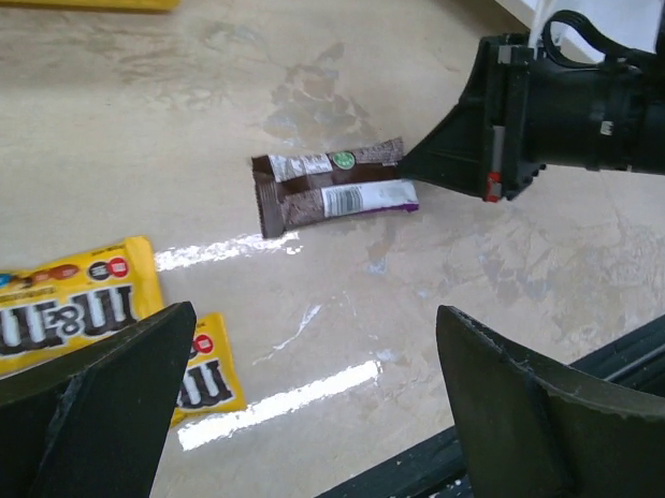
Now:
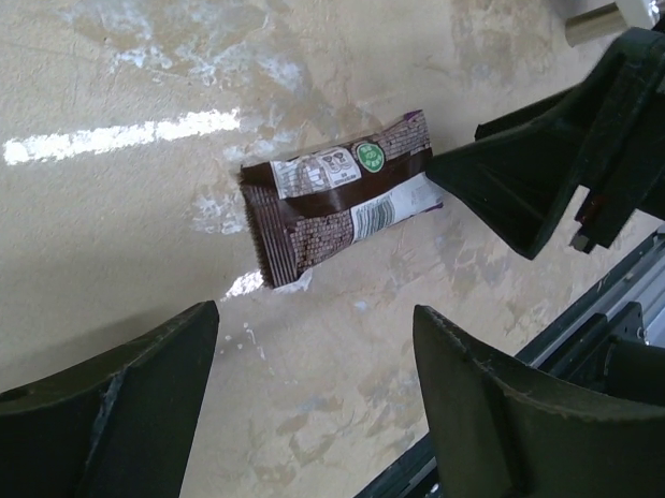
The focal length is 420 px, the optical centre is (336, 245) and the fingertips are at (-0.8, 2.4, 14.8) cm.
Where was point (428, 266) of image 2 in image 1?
[473, 275]
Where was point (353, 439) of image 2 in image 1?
[420, 393]
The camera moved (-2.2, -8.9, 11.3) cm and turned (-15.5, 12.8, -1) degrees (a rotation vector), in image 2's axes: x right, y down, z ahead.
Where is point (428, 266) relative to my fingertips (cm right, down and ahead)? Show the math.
In image 1: (473, 275)
Lens distortion: small
Corrected for the turn = (473, 275) rotated by (15.5, -12.8, 1) degrees = (376, 163)
Disparity in y = 163 - 266 = -103 px
Pixels from centre = 163 - 245 = -82 px
Depth = (focal length * move down - pixels from centre * move ahead) / disparity = (420 * (-8.9) - (-82) * 11.3) / (-103) = (-3738 - (-926.6)) / (-103) = -2811.4 / (-103) = 27.3 cm
Right of the camera = (x - centre x) * depth / focal length = (428 - 336) * 27.3 / 420 = 6.0 cm
Down from the camera = (y - centre y) * depth / focal length = (266 - 245) * 27.3 / 420 = 1.4 cm
Offset = (right, down, depth) - fingertips = (6.0, 1.4, 27.3) - (-0.8, 2.4, 14.8) = (6.8, -1.0, 12.5) cm
Between the fingers? no
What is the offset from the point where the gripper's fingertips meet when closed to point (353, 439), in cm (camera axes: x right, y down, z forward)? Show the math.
In image 1: (420, 393)
Lens distortion: small
Corrected for the turn = (420, 393) rotated by (15.5, -12.8, 1) degrees = (321, 272)
Disparity in y = 272 - 439 = -167 px
Pixels from centre = 272 - 245 = 27 px
Depth = (focal length * move down - pixels from centre * move ahead) / disparity = (420 * (-8.9) - 27 * 11.3) / (-167) = (-3738 - 305.1) / (-167) = -4043.1 / (-167) = 24.2 cm
Right of the camera = (x - centre x) * depth / focal length = (353 - 336) * 24.2 / 420 = 1.0 cm
Down from the camera = (y - centre y) * depth / focal length = (439 - 245) * 24.2 / 420 = 11.2 cm
Offset = (right, down, depth) - fingertips = (1.0, 11.2, 24.2) - (-0.8, 2.4, 14.8) = (1.8, 8.8, 9.4) cm
Between the fingers? no
